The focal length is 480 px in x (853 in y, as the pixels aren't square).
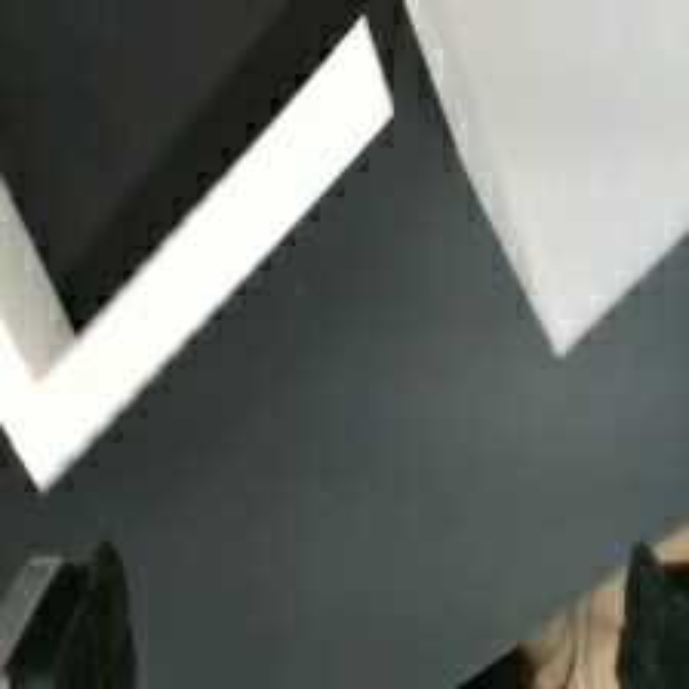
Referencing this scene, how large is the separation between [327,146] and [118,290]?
4.32 inches

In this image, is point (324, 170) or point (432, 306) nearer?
point (324, 170)

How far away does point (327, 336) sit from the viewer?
214 mm

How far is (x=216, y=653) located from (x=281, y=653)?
0.03 m

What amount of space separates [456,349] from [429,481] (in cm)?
3.8

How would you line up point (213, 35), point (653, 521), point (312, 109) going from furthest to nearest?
point (653, 521) > point (213, 35) > point (312, 109)

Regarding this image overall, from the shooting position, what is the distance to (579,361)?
208 mm

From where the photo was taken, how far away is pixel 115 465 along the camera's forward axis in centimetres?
23.4

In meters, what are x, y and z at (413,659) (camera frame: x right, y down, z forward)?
(0.032, 0.091, 0.245)

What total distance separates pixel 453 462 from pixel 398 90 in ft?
0.32

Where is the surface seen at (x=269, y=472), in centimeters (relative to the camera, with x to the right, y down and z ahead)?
(-3.8, 3.5, 22.9)

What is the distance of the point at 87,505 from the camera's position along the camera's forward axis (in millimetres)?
240

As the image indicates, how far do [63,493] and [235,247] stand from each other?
0.434 feet

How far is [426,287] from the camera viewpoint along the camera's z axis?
0.21m

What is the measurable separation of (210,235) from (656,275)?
177 mm

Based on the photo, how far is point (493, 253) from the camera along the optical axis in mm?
201

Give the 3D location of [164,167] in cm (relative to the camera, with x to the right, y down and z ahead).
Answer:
(-7.7, -4.0, 20.3)

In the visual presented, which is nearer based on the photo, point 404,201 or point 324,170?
point 324,170

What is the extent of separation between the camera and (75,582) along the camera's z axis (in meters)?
0.07

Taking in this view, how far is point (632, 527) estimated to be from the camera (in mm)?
222

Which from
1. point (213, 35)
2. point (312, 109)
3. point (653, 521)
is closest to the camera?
point (312, 109)

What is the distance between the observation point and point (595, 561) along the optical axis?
227 mm

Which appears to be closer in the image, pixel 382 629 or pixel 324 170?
pixel 324 170
